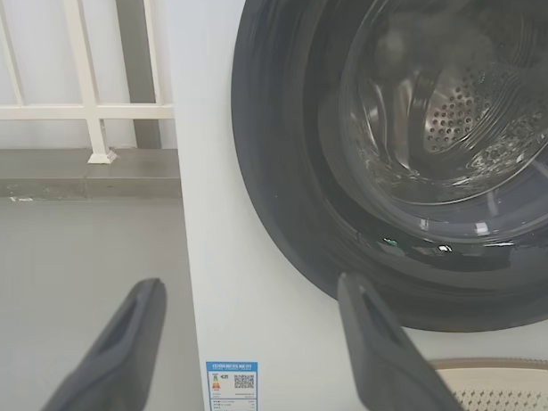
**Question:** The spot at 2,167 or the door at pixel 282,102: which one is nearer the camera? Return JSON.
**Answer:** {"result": "door at pixel 282,102"}

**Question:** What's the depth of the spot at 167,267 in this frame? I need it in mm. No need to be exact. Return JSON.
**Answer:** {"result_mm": 976}

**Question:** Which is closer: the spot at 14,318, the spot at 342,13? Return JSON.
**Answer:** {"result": "spot at 342,13"}

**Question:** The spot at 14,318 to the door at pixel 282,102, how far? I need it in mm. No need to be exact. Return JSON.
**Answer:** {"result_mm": 728}

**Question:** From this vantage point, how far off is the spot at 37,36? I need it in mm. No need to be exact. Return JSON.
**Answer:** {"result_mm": 1211}

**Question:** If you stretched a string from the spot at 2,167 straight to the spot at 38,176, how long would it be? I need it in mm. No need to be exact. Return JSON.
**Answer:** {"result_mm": 146}

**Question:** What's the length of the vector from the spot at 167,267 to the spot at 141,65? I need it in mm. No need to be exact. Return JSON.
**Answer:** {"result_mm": 638}

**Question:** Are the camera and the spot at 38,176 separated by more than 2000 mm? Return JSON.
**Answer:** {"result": false}

